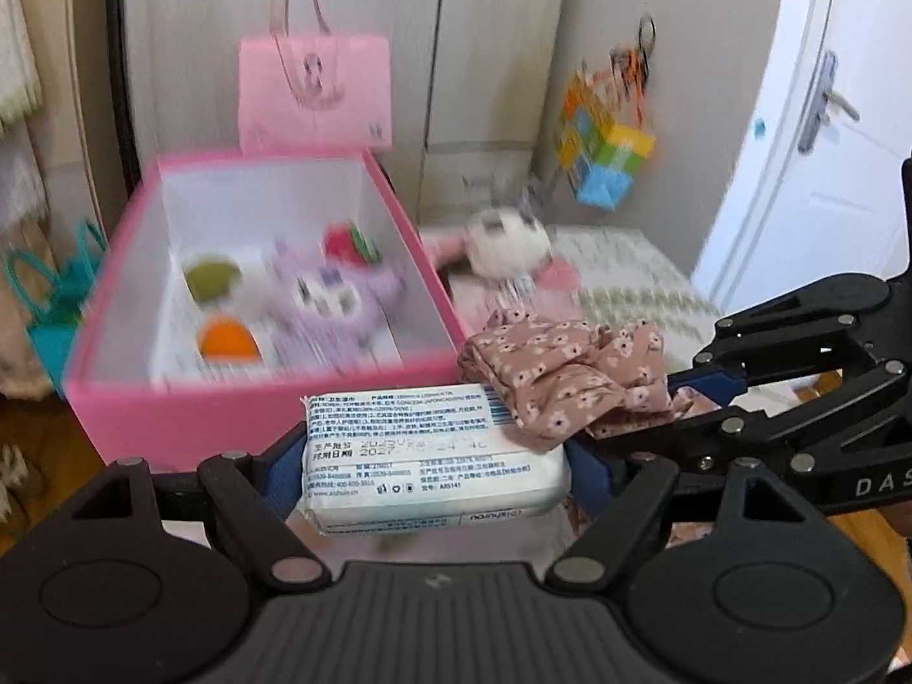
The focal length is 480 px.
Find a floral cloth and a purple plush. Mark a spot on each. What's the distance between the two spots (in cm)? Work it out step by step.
Floral cloth: pixel (566, 379), depth ≈ 14.1 cm
Purple plush: pixel (326, 303), depth ≈ 32.6 cm
Difference in the image plane ≈ 11.8 cm
Depth difference = 32.6 - 14.1 = 18.5 cm
Straight-line distance = √(difference in the image plane² + depth difference²) = √(11.8² + 18.5²) = 21.9 cm
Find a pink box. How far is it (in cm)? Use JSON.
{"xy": [205, 205], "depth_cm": 40.6}
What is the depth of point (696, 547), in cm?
6.1
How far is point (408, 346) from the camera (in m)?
0.33
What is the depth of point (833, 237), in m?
0.87
